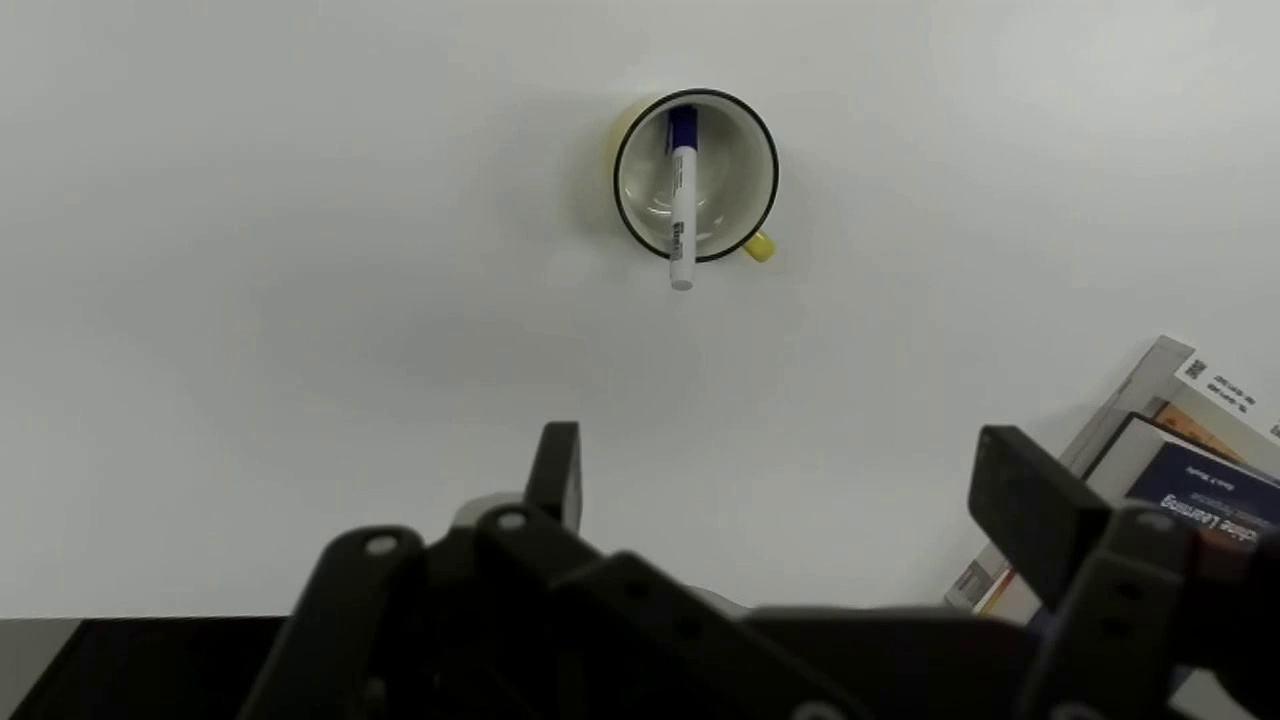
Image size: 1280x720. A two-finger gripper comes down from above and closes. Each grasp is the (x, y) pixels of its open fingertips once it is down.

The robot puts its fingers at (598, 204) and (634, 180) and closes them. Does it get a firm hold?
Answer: Yes

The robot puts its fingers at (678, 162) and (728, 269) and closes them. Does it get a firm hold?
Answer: Yes

